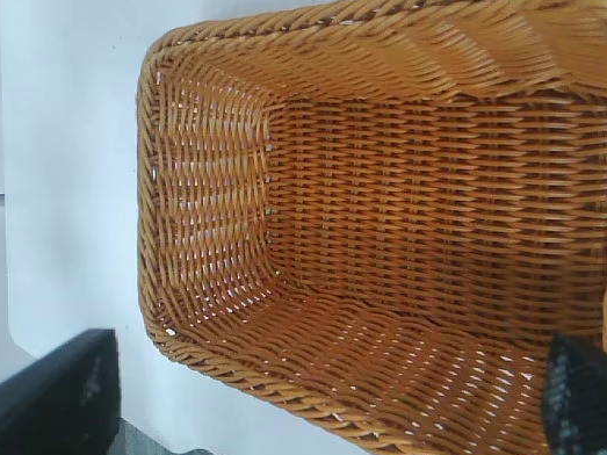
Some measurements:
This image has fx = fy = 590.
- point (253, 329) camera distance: 34.8 cm
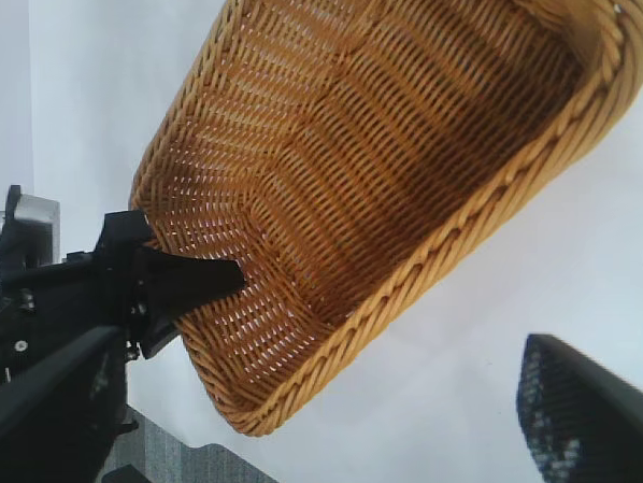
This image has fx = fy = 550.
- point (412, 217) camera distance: 31.2 cm
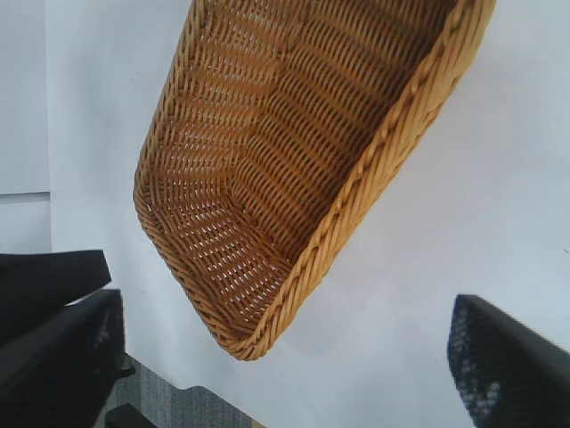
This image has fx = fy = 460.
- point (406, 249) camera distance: 29.6 cm
